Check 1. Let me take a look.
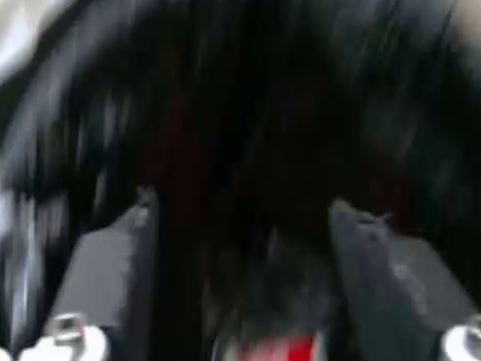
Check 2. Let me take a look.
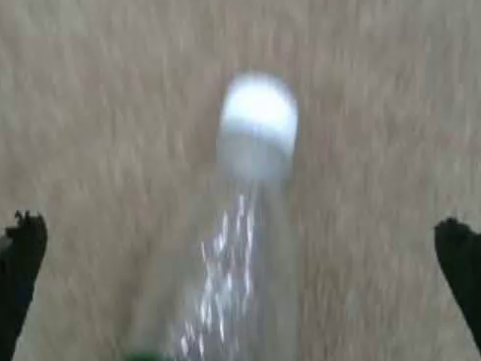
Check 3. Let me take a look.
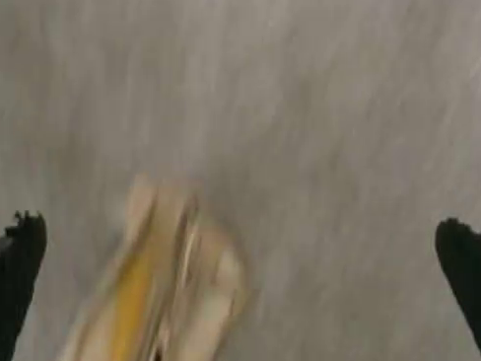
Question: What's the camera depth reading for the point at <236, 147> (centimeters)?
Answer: 28.7 cm

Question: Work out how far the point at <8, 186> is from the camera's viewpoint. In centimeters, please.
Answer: 28.9 cm

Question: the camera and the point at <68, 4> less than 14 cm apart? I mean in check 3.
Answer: nope

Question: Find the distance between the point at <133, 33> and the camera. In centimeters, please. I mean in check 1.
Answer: 24.4 cm

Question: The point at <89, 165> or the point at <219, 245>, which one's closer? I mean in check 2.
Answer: the point at <219, 245>

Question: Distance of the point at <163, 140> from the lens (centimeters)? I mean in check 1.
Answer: 27.0 cm

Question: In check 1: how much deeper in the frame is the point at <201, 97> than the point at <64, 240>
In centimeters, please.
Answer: 4.9 cm

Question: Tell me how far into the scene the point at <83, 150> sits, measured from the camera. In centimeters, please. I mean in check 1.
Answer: 23.7 cm

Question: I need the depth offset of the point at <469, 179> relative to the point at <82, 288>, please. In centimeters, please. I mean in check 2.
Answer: 3.6 cm

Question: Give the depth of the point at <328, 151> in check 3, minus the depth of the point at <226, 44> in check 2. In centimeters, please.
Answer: 4.0 cm

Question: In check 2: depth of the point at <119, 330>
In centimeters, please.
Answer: 20.0 cm

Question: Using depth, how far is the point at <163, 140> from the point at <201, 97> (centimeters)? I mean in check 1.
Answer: 2.8 cm

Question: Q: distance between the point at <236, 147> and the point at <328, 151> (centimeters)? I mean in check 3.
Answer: 5.4 cm

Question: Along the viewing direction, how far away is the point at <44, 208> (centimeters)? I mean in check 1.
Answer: 21.9 cm

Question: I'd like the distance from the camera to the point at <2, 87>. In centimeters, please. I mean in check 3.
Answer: 30.3 cm

